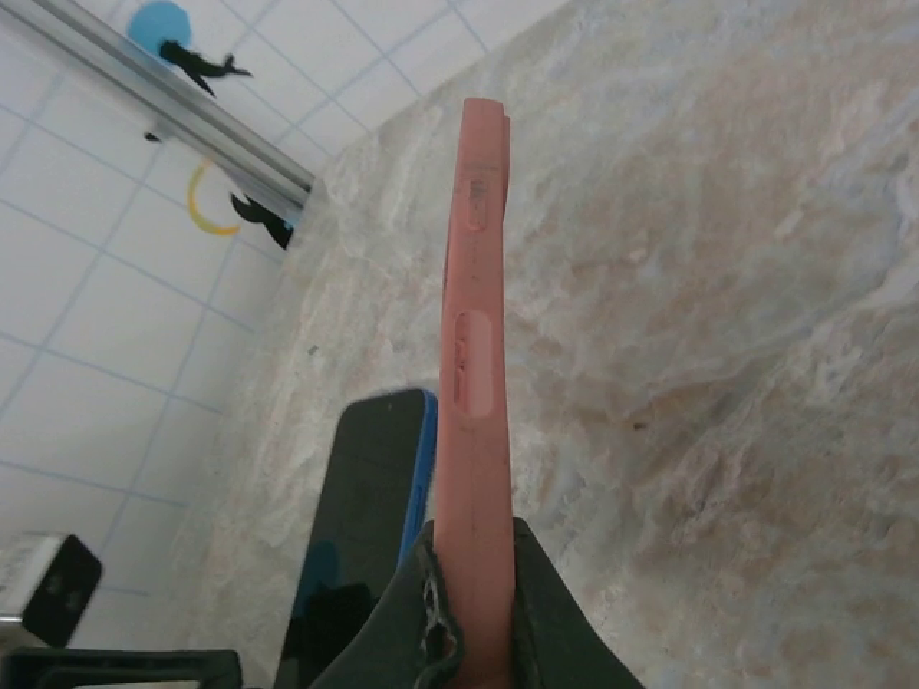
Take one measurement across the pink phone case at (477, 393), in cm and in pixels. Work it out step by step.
True span ≈ 1.0 cm
Opposite edges: (441, 394), (504, 393)
Span in the image = sqrt((504 - 441)^2 + (394 - 393)^2) = 63 px
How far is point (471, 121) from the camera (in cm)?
13.8
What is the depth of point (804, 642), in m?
0.131
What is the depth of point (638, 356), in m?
0.198
